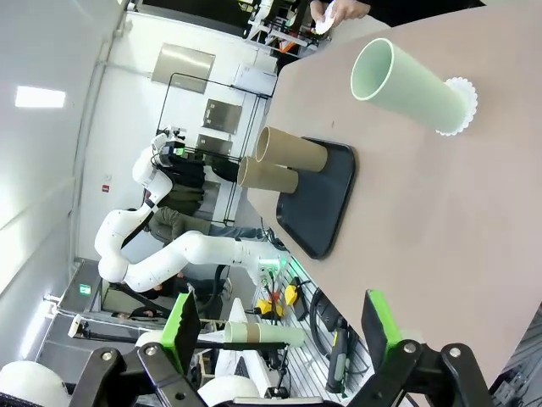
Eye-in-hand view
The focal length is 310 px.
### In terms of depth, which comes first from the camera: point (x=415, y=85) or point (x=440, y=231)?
point (x=415, y=85)

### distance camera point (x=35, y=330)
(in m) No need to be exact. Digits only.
2.68

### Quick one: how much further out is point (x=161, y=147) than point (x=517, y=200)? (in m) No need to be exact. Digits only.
0.79

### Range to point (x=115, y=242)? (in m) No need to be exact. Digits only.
1.06

